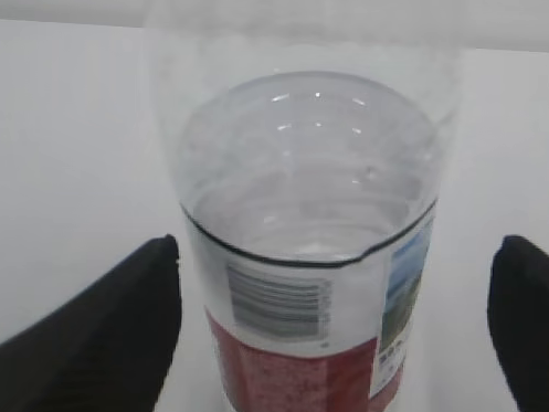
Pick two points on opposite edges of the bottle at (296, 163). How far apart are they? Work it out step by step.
Physical span ~ 15.3 cm
Endpoints: (169, 163), (443, 163)
Span in pixels = 443 - 169 = 274 px
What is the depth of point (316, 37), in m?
0.413
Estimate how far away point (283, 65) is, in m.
0.377
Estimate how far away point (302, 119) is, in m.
0.332
